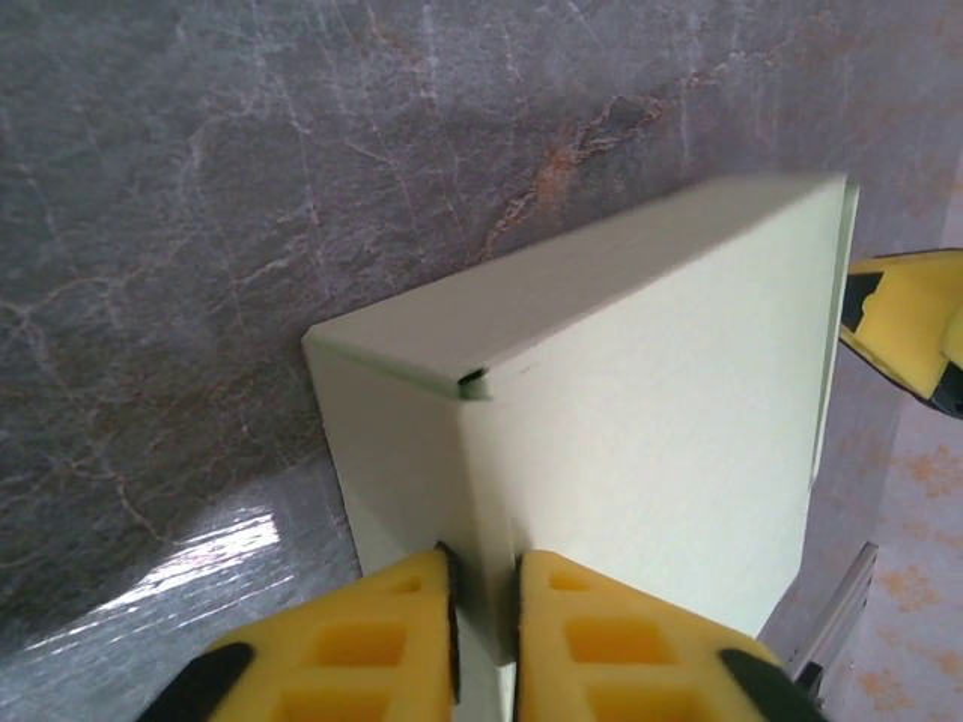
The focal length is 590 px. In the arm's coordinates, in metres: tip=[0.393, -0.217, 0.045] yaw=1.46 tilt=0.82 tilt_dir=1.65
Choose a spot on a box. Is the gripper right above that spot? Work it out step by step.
Box: at (647, 435)
Spot straight below the gripper: (411, 537)
Gap right in the image ≈ 0.037 m
Gap up in the image ≈ 0.014 m
Image right, in the arm's axes = (cos(yaw), sin(yaw)) = (cos(1.46), sin(1.46)) = (0.111, 0.994)
Image up, in the arm's axes = (-sin(yaw), cos(yaw)) = (-0.994, 0.111)
Move = gap right × image right + gap up × image up = 0.037 × (0.111, 0.994) + 0.014 × (-0.994, 0.111) = (-0.010, 0.038) m
New position = tip + move = (0.393, -0.217) + (-0.010, 0.038) = (0.383, -0.179) m
Distance to move = √((-0.010)² + 0.038²) = 0.039 m
Lined up (within 0.02 m)? 0.039 ≥ 0.02, so no
